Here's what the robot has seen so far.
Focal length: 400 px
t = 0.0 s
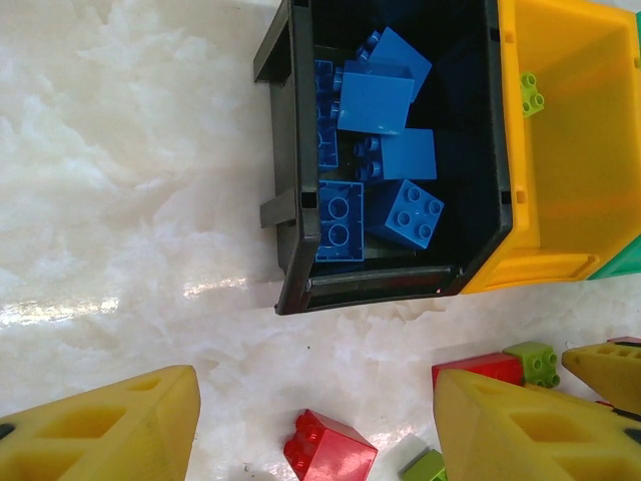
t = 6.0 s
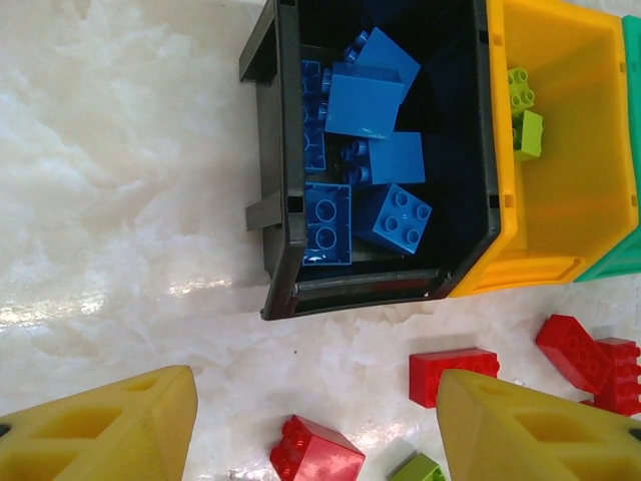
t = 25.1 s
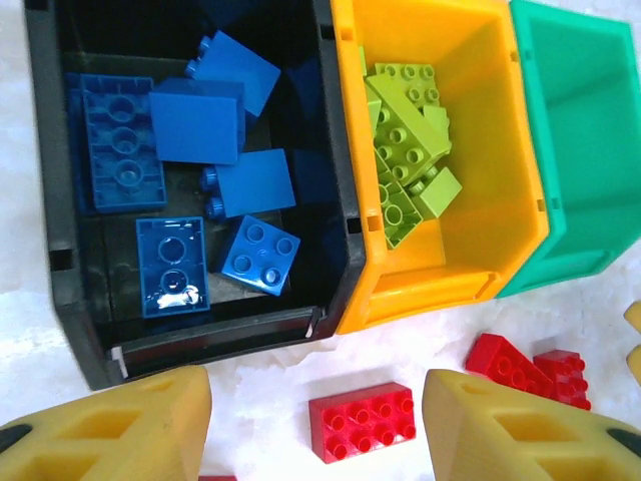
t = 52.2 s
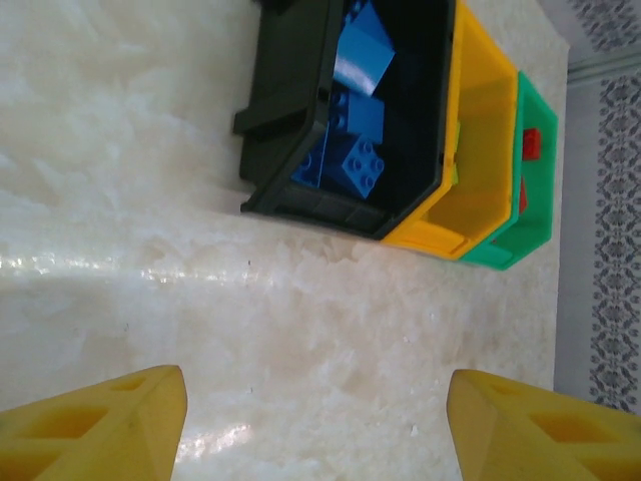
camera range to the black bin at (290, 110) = 198mm.
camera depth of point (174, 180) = 221mm.
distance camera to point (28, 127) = 174mm.
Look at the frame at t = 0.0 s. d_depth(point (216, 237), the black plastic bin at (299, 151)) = 63mm.
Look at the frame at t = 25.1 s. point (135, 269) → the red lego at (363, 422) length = 156mm.
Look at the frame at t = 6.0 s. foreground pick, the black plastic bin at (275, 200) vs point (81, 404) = Point (81, 404).
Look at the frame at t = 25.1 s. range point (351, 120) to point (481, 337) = 200mm.
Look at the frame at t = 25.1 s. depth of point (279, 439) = 233mm.
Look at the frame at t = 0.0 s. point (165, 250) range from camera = 223mm.
